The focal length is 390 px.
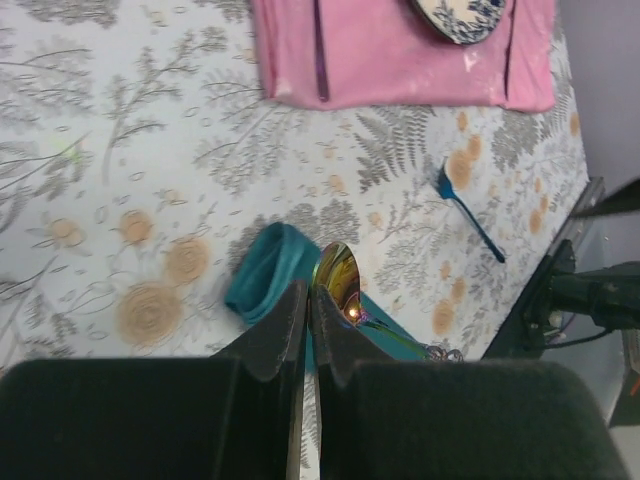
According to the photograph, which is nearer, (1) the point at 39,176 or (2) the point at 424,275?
(1) the point at 39,176

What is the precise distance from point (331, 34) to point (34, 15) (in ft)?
0.674

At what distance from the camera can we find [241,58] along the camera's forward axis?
0.274m

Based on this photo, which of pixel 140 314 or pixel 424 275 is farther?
pixel 424 275

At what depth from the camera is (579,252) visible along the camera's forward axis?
714 mm

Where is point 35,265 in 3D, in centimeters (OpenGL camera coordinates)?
(-14.8, -1.2, -20.8)

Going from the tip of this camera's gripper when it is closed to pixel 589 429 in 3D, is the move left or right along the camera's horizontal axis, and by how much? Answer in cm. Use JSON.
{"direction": "right", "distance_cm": 2.3}

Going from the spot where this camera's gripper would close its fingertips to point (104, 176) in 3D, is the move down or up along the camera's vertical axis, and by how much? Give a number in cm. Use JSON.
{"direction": "up", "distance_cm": 5.7}

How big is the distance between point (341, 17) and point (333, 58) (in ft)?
0.117

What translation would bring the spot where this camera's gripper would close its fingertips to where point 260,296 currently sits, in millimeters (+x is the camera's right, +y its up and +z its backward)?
(-35, -19, -126)

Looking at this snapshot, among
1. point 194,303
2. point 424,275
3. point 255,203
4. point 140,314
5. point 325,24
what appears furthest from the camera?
point 424,275

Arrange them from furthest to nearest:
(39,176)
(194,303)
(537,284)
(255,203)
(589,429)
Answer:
(537,284) > (255,203) > (194,303) > (39,176) > (589,429)

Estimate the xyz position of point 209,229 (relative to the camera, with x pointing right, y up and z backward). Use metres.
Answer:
(-0.070, 0.010, -0.268)

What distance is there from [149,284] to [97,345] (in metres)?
0.045

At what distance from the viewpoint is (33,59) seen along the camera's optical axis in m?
0.202

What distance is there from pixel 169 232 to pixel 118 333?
0.068 m

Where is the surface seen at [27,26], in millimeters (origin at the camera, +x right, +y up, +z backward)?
(-147, 112, -200)

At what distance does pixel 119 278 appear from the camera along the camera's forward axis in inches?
9.23

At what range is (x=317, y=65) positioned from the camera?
1.028 feet

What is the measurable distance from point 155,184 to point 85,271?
6.5 cm

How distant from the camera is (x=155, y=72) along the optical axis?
0.240 meters

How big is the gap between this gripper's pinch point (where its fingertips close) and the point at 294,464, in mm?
75

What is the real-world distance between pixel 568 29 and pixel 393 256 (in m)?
0.550

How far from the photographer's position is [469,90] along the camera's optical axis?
0.431 meters

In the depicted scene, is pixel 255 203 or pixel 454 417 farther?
pixel 255 203

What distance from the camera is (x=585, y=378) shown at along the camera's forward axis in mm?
788

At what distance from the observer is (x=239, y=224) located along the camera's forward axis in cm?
28.2
